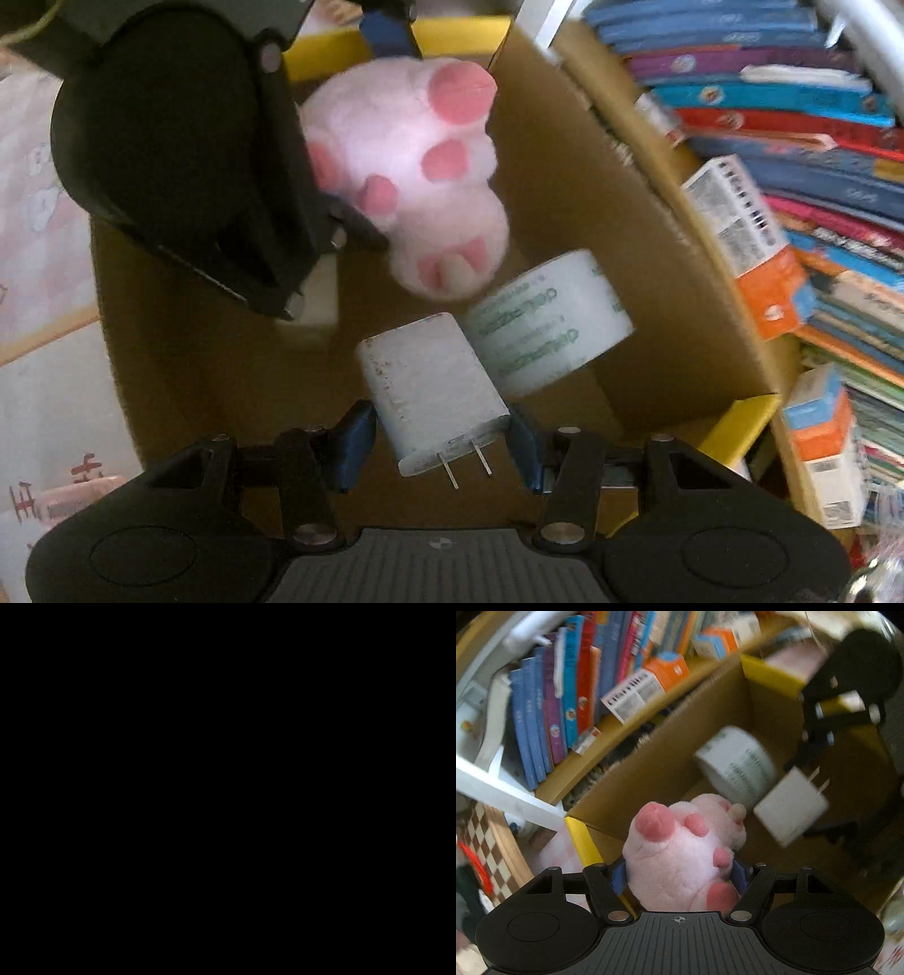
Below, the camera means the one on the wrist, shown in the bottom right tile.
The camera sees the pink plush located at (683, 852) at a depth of 0.113 meters.
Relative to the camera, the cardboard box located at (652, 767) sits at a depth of 0.197 meters.
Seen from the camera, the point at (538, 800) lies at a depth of 0.290 meters.
